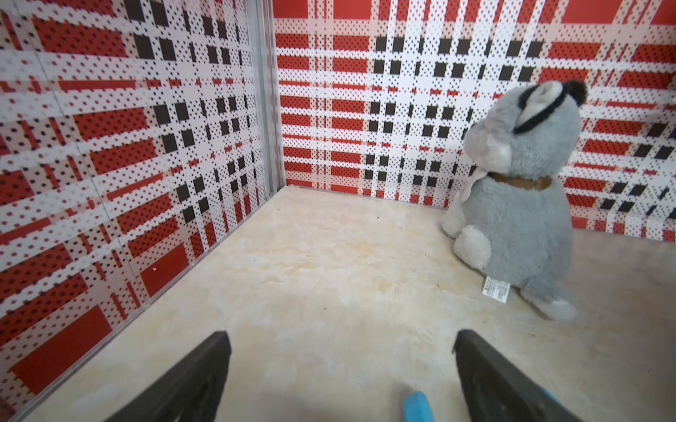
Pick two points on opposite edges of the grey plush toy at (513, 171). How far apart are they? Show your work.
True size ≈ 21.7 cm
Endpoints: (508, 282), (517, 88)
Size in pixels = sqrt((517 - 508)^2 + (282 - 88)^2) = 194 px
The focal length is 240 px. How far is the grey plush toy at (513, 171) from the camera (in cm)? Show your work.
Distance = focal length * true size / size in pixels = 240 * 21.7 / 194 = 26.8 cm
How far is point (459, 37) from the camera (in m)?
0.41
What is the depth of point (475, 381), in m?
0.08
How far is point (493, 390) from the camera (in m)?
0.07
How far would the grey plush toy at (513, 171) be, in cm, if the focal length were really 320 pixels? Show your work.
Distance = focal length * true size / size in pixels = 320 * 21.7 / 194 = 35.8 cm
